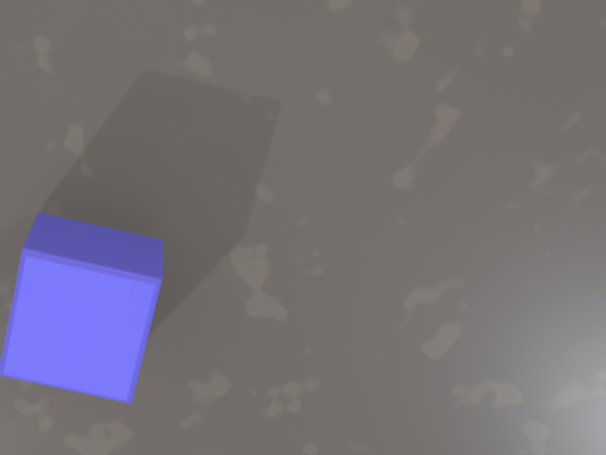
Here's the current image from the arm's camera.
**How far back from the block at (82, 308) is point (262, 400) along the optical axis in metres?**
0.035 m

**Camera distance of point (345, 224) in metres?**
0.183 m

**Point (292, 388) to point (268, 130), how far in metres?**
0.051 m

**How far back from the lens is point (226, 220) in metres?**
0.180 m

**How far back from the lens is point (268, 130) in metres?**
0.176 m

